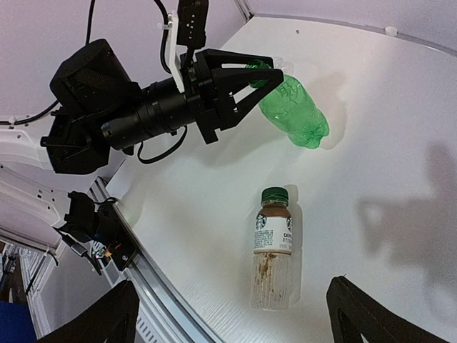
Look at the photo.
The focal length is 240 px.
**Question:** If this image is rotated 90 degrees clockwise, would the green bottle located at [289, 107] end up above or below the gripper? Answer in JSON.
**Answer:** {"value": "below"}

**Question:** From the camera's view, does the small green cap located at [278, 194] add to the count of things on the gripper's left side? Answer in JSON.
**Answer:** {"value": "no"}

